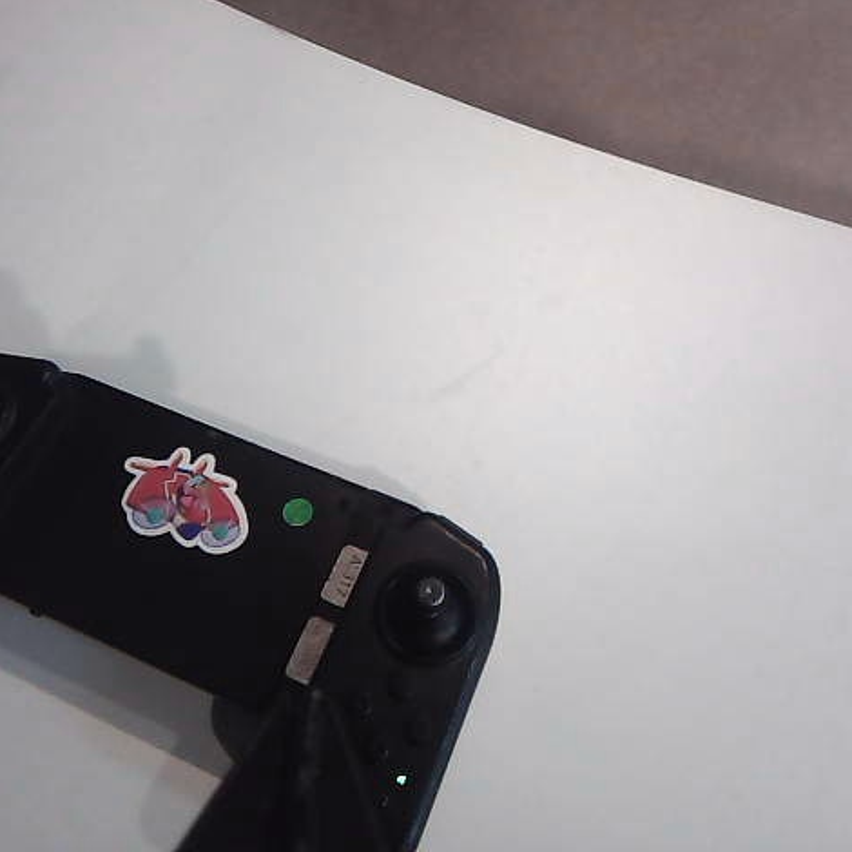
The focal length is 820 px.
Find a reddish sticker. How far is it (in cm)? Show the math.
Position in the image: (178, 497)
Opposite edges: (129, 484), (244, 511)
Apparent size = √((244 − 129)² + (511 − 484)²) = 118 px
Physical size ≈ 4.0 cm
Distance = focal length × physical size ÷ apparent size = 820 × 4.0 ÷ 118 = 27.8 cm
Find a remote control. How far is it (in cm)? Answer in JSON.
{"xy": [327, 606], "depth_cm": 25.1}
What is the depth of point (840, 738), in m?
0.253
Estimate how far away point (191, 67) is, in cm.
38.2
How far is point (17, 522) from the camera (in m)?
0.270
